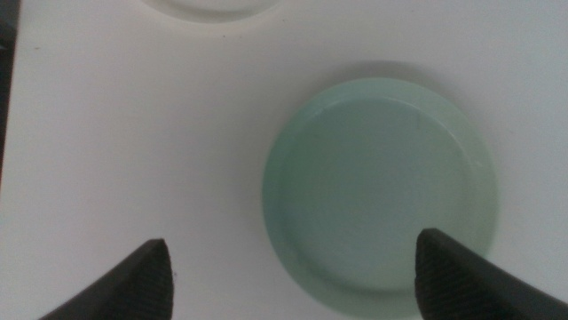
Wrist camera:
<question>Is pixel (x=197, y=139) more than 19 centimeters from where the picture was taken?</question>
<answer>Yes.</answer>
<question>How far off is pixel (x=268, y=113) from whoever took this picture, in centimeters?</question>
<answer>~33.9 centimeters.</answer>
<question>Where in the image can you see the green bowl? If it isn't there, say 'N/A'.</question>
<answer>(x=293, y=242)</answer>
